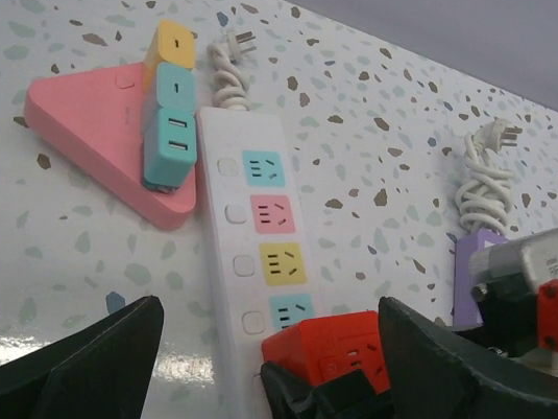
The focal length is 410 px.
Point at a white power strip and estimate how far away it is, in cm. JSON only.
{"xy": [262, 282], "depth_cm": 29.8}
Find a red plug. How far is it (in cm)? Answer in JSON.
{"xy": [320, 349], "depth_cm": 23.0}
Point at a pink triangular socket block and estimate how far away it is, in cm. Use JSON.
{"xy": [87, 114], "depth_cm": 28.3}
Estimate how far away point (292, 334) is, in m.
0.240
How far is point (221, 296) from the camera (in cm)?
28.9
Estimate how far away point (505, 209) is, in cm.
43.2
